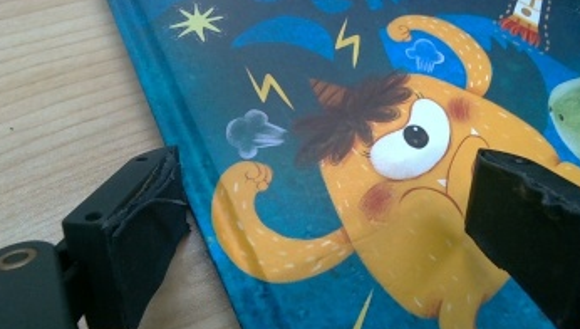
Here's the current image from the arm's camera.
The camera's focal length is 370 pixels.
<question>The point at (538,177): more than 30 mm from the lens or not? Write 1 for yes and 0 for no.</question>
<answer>1</answer>
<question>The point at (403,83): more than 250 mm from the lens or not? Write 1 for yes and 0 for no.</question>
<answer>0</answer>
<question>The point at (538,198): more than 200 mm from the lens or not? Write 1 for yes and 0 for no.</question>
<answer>0</answer>
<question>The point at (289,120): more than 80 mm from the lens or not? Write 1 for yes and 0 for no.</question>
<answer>1</answer>
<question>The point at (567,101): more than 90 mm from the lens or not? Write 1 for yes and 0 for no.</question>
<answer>1</answer>
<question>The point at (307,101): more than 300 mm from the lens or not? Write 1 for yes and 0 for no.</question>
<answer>0</answer>
